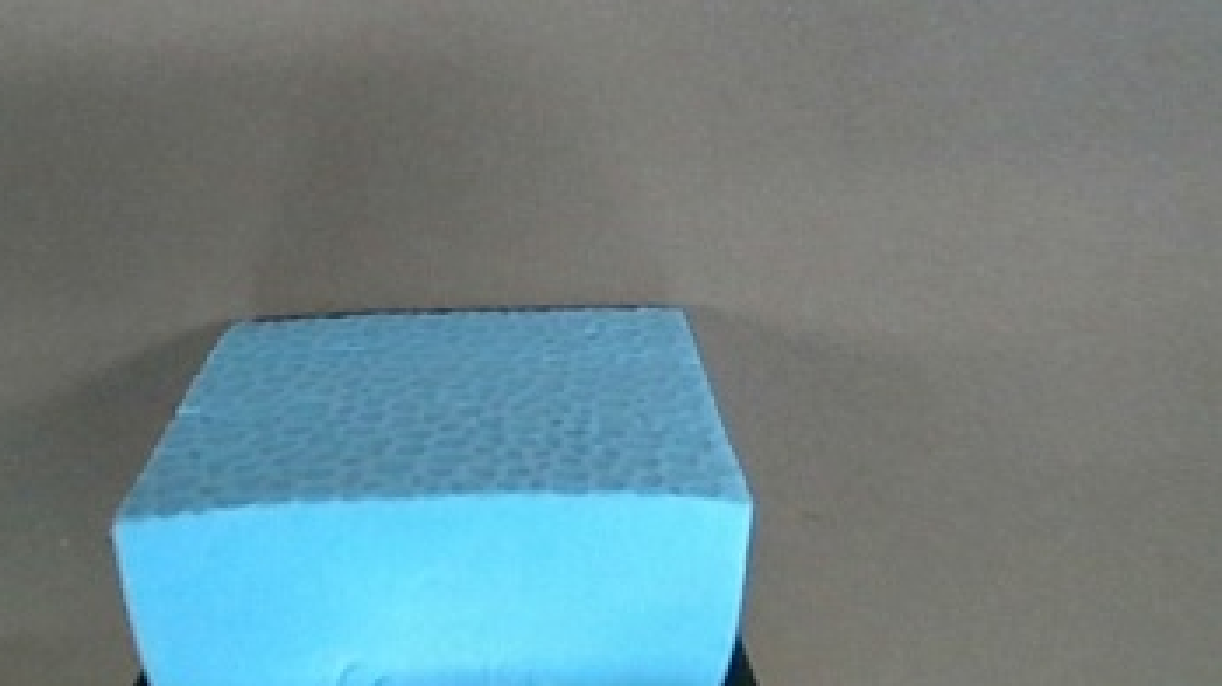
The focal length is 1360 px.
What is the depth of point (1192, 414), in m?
0.188
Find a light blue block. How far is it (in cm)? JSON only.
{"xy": [432, 551], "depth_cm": 12.5}
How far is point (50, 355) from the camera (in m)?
0.185
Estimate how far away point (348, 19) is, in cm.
17.7
